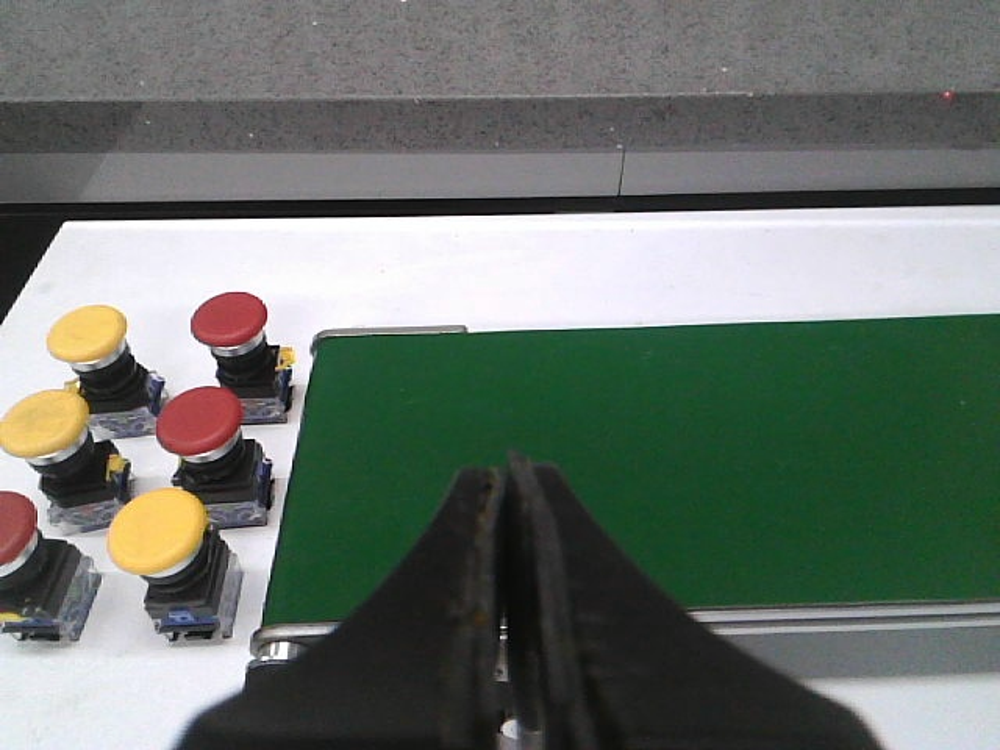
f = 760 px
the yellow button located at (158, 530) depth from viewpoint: 31.0 cm
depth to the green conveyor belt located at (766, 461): 33.3 cm
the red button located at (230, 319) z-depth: 39.2 cm
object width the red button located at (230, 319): 3.7 cm
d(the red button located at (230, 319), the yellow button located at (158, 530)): 11.9 cm
